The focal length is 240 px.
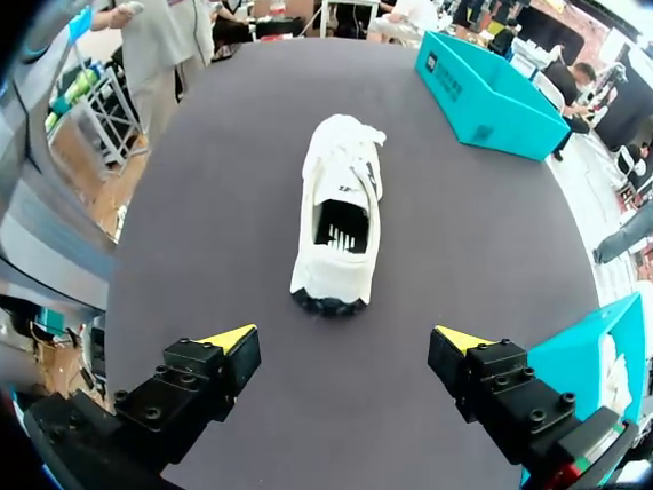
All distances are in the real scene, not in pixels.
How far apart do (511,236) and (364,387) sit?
0.338m

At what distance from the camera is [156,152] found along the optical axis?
37.9cm

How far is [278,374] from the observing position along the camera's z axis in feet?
0.796

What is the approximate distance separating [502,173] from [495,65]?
1.603ft

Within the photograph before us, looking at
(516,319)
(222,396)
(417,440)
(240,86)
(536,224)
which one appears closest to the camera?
(222,396)

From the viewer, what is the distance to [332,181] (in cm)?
23.7

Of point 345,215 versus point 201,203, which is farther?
point 201,203

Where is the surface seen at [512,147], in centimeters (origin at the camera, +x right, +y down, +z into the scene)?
(41.7, -22.4, 39.0)

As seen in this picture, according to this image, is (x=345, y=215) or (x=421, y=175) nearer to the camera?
(x=345, y=215)

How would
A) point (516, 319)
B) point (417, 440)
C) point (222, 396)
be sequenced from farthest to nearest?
point (516, 319)
point (417, 440)
point (222, 396)

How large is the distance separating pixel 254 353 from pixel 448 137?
0.497 meters

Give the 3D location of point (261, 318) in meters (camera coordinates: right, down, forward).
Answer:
(-0.078, 0.087, 0.268)

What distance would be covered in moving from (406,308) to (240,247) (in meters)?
0.225

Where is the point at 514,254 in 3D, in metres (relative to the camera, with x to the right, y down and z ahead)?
(0.308, 0.017, 0.309)

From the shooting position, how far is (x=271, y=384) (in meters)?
0.237

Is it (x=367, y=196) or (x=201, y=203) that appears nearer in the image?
(x=367, y=196)

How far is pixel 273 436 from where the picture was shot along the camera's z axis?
0.209 m

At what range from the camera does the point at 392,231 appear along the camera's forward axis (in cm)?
32.0

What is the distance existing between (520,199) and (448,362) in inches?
18.01

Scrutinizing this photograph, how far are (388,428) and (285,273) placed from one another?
230mm

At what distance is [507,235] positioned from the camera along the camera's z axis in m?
0.324

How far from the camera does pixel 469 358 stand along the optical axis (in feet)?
0.217

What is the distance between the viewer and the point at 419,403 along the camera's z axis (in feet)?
0.747
